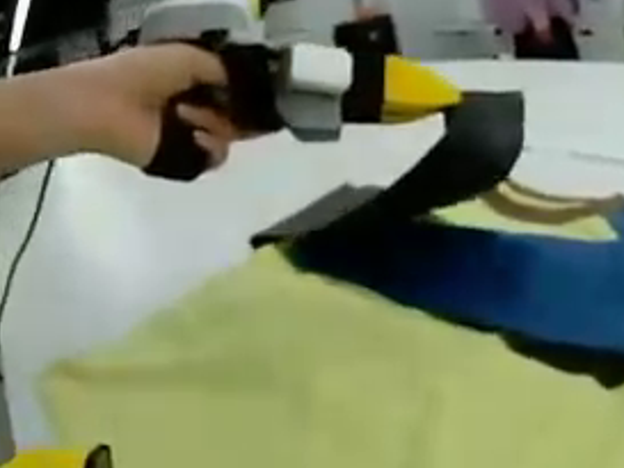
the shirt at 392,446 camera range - 21.1 cm
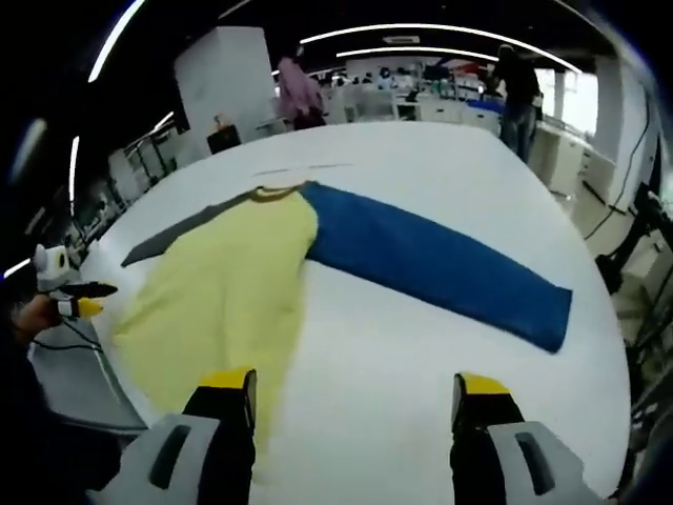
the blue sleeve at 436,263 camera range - 21.7 cm
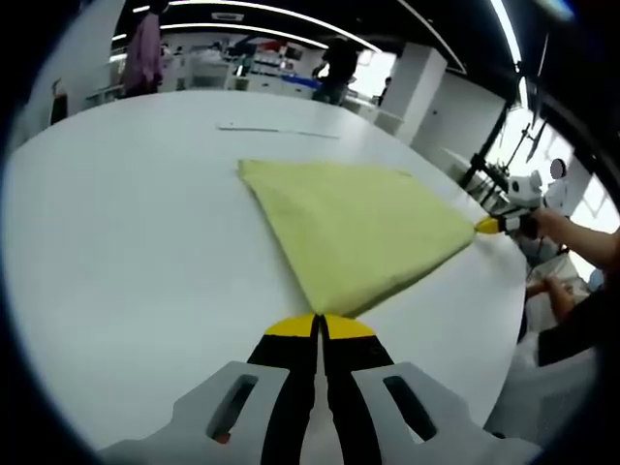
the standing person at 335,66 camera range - 179.7 cm
